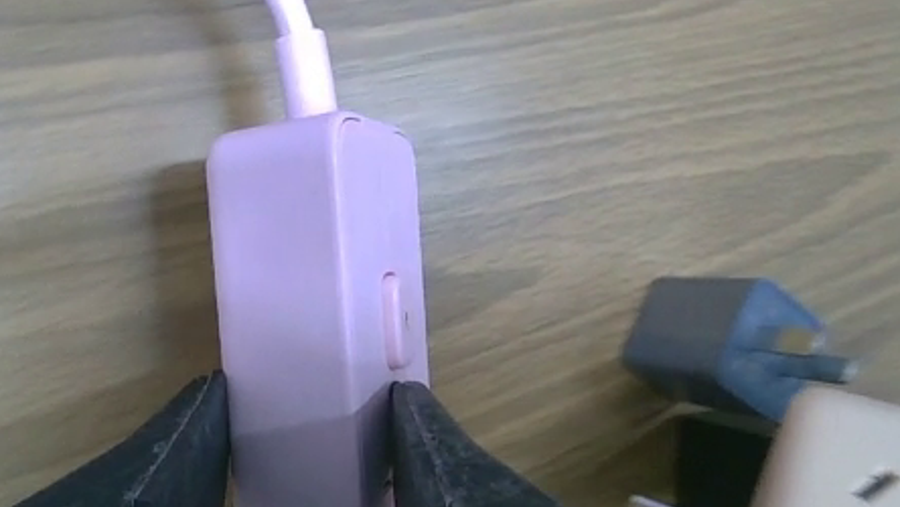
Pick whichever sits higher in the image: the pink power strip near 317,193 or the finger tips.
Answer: the pink power strip near 317,193
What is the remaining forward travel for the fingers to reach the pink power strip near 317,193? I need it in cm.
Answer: roughly 1.7 cm
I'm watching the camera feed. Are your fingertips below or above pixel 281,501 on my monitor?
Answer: above
